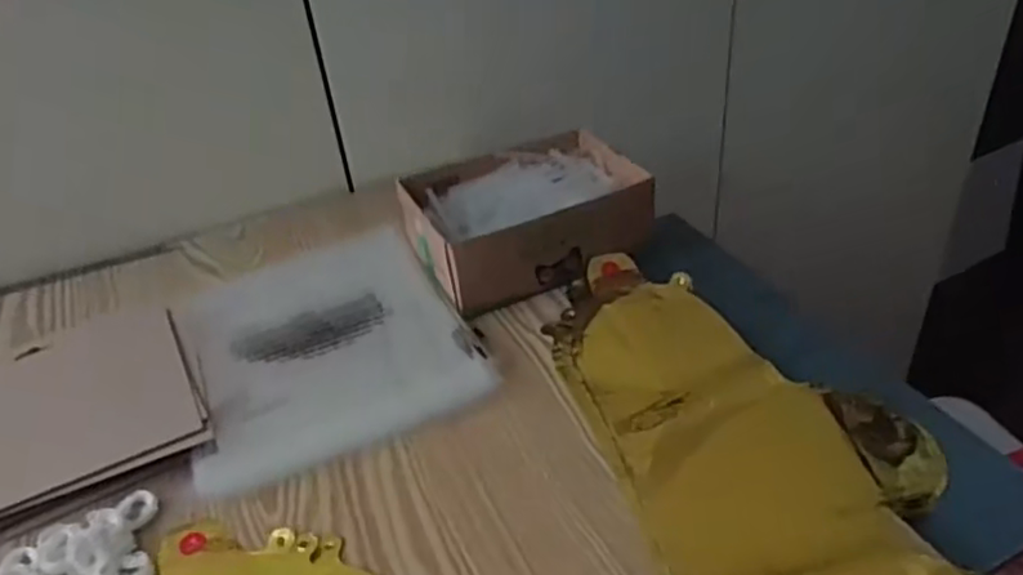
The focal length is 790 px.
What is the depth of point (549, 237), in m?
0.633
